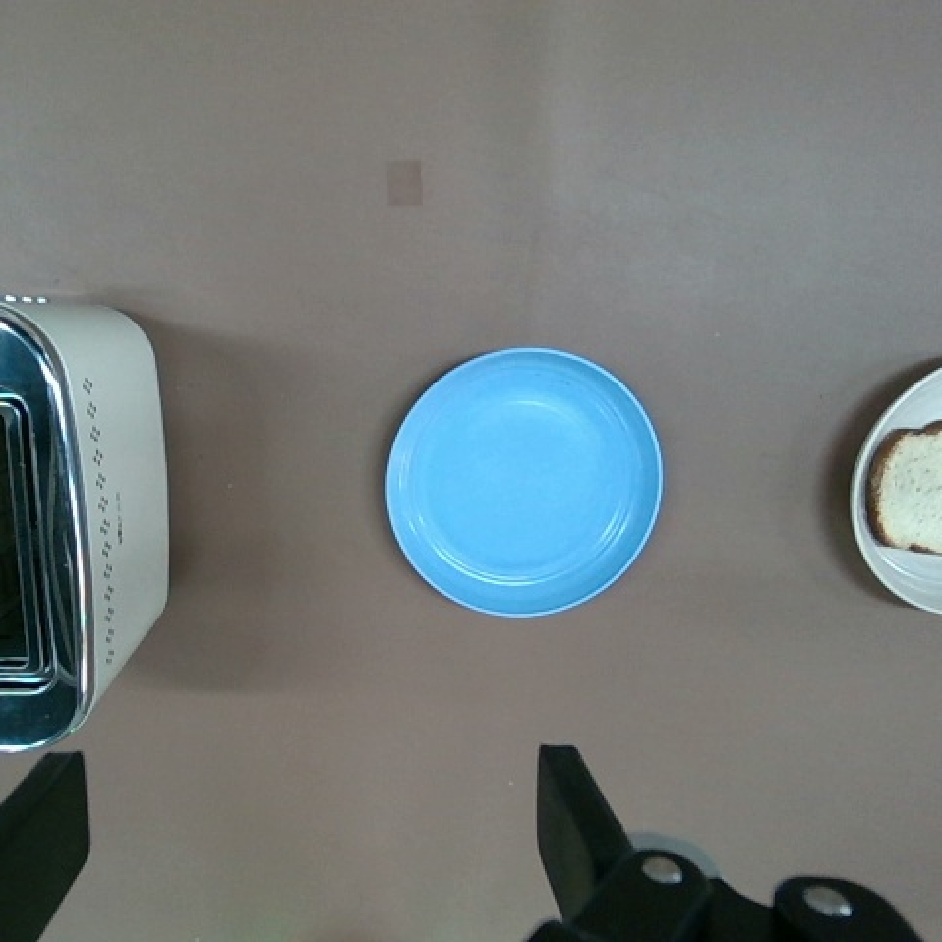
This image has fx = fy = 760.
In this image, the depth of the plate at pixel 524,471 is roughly 56.2 centimeters.
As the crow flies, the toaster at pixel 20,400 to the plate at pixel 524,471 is 34.4 centimeters.
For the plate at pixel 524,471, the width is 20.0 centimeters.
